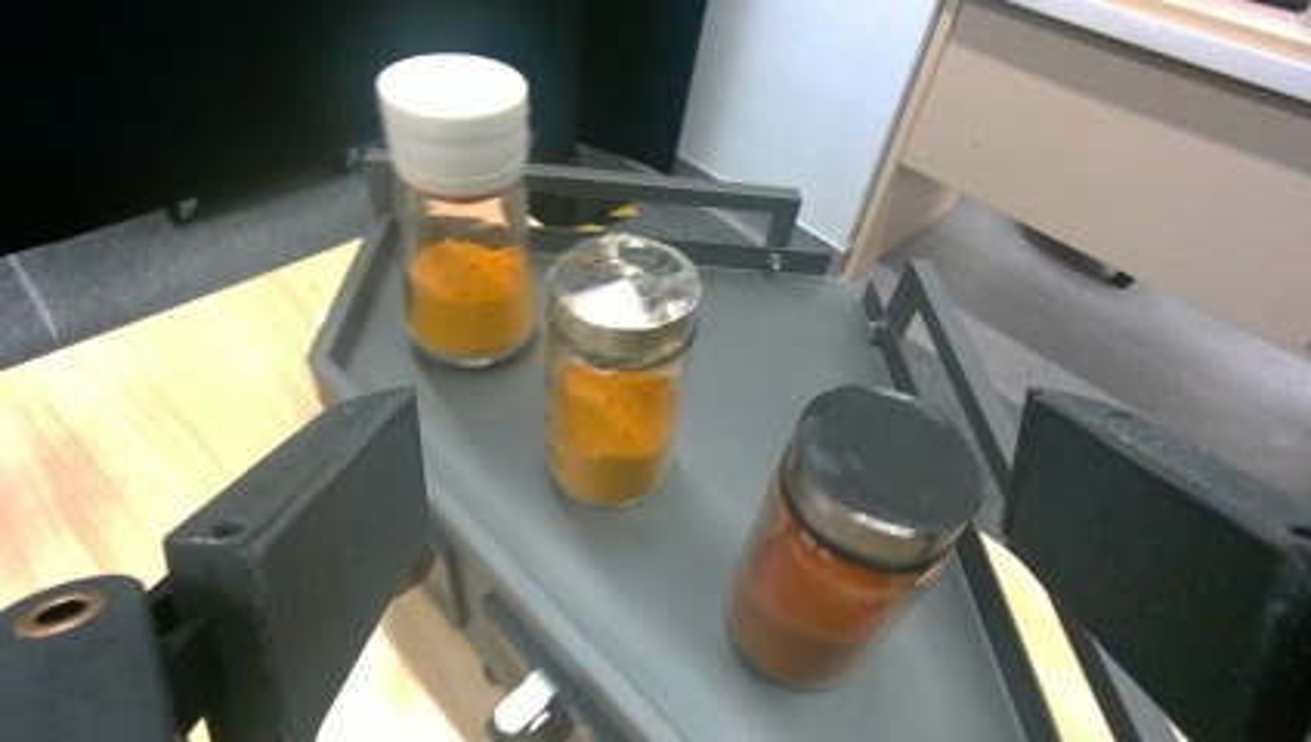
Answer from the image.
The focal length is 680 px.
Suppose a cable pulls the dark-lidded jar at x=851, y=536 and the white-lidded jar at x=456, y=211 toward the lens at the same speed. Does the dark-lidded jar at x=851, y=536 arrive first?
Yes.
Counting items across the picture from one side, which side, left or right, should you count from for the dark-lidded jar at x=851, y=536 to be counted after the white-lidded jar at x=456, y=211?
Left.
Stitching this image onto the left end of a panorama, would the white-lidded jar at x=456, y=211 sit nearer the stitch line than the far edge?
No.
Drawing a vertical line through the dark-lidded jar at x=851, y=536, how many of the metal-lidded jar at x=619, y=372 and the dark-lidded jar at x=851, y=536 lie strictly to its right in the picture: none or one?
None.
